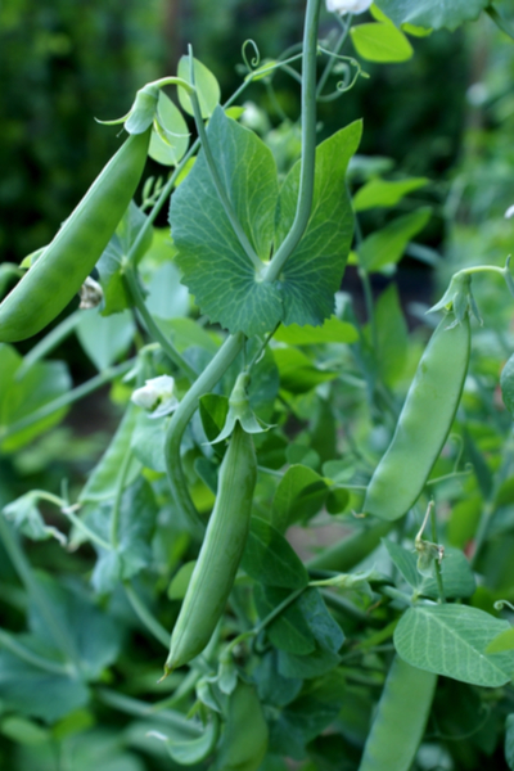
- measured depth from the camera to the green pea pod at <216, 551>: 31.3 centimeters
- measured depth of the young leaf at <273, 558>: 35.1 centimeters
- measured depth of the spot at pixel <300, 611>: 36.1 centimeters
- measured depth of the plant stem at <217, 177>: 31.4 centimeters
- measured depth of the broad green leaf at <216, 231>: 33.5 centimeters
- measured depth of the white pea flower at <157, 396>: 36.0 centimeters
